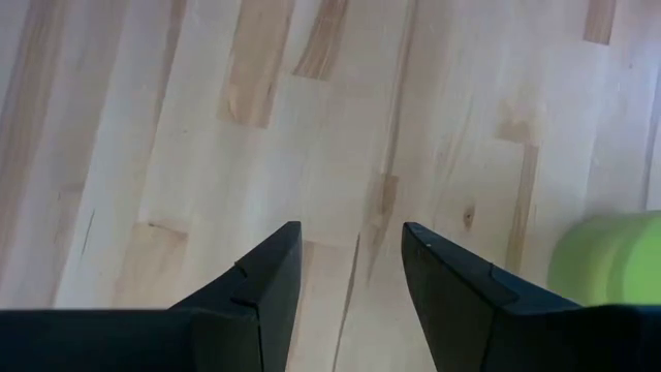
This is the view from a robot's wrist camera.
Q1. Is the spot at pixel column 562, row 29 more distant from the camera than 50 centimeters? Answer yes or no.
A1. No.

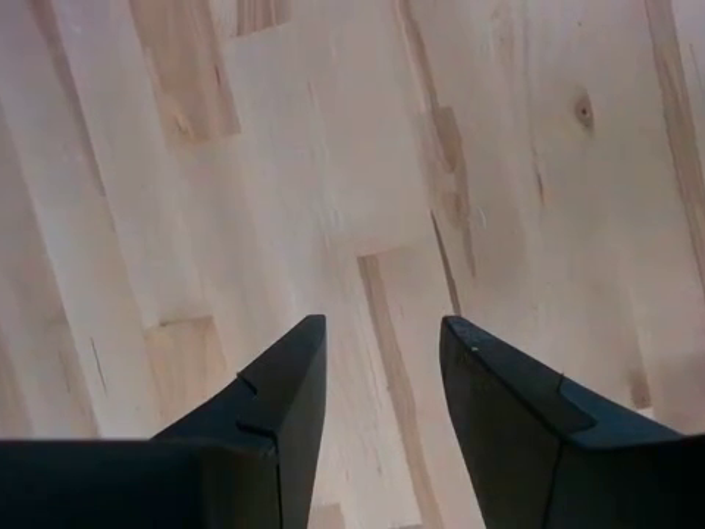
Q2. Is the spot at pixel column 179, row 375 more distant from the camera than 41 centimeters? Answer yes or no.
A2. No.

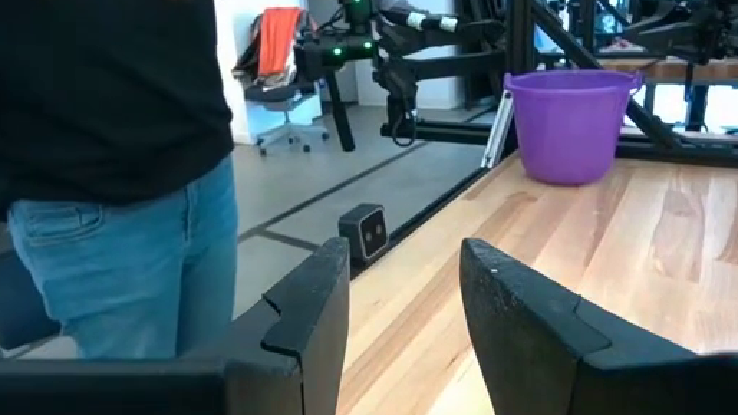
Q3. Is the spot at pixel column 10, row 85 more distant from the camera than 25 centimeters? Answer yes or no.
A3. Yes.

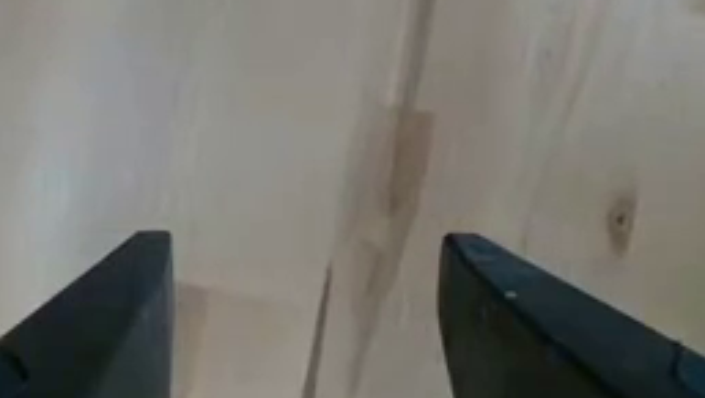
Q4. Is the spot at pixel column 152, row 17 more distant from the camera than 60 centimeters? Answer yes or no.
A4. No.

